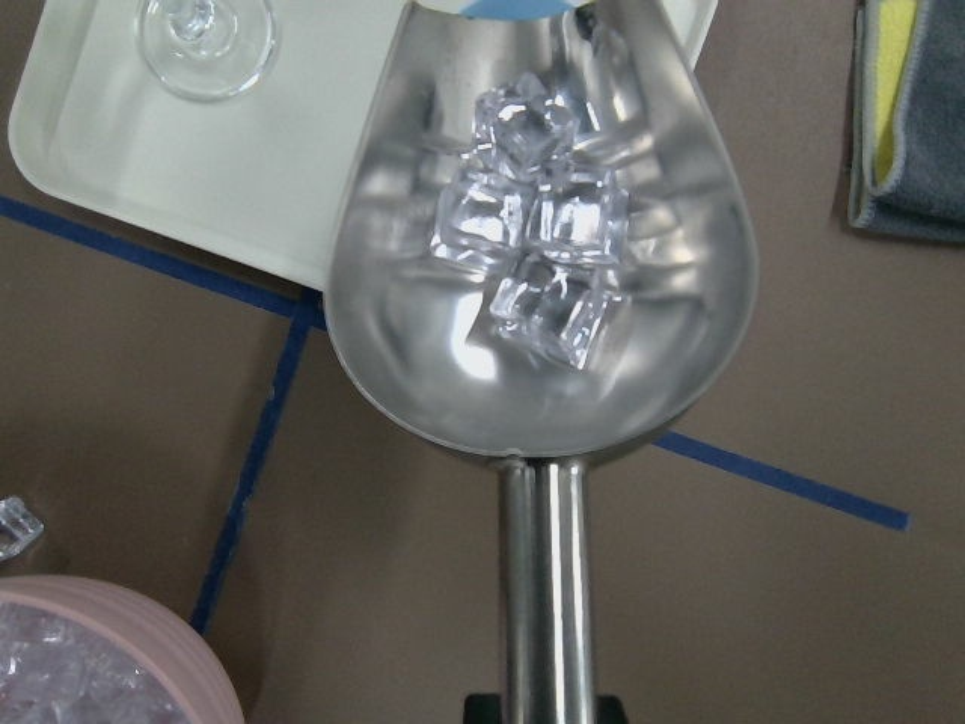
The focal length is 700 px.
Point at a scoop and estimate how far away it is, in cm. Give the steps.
Location: (413, 338)
Edge pixels: (327, 286), (699, 397)
Size in pixels = sqrt((699 - 327)^2 + (397 - 286)^2) = 388 px
True size: about 8.8 cm
Depth = focal length * true size / size in pixels = 700 * 8.8 / 388 = 15.9 cm
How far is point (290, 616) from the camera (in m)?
0.36
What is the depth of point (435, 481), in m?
0.35
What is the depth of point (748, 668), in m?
0.36
